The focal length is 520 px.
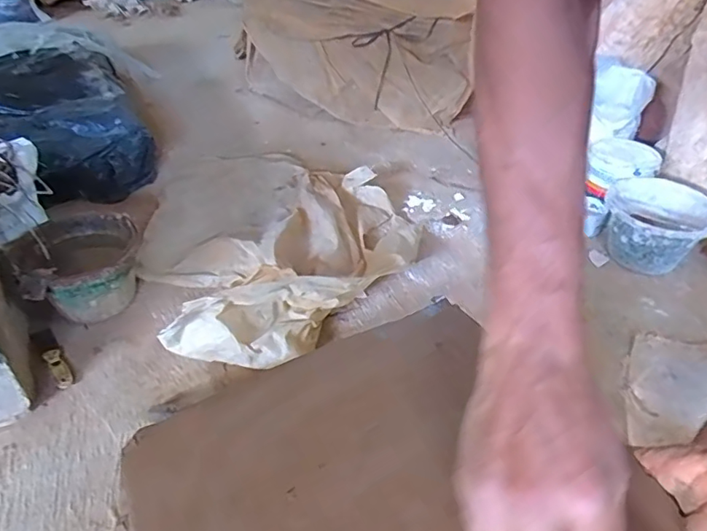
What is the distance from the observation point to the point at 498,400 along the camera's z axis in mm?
302

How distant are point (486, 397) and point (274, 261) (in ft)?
3.156

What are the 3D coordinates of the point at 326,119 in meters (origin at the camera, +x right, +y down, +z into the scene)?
(-0.102, -0.543, 1.933)

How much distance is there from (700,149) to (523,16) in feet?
4.431

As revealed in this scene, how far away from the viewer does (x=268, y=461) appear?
358 millimetres

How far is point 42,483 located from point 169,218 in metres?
0.758

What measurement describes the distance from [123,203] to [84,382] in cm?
62.8

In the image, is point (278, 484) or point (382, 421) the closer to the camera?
point (278, 484)

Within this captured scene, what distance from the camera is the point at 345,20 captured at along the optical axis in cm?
176.6

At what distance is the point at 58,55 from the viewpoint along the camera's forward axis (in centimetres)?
184.0

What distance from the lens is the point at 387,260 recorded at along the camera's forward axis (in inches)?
47.49

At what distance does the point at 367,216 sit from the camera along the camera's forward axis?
1434 millimetres

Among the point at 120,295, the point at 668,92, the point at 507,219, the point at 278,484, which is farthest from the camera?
the point at 668,92

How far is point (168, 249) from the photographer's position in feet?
4.310

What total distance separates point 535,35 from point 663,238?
3.396 ft

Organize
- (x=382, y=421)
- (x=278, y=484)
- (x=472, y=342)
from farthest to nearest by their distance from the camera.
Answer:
(x=472, y=342) → (x=382, y=421) → (x=278, y=484)

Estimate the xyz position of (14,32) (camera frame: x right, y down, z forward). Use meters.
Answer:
(-1.209, -0.830, 1.853)

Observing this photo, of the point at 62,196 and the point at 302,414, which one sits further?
the point at 62,196

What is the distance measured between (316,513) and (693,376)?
963 mm

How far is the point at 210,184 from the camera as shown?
154.1 cm

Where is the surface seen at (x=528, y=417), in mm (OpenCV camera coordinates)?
(96, 84, 286)

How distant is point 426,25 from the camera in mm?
1733
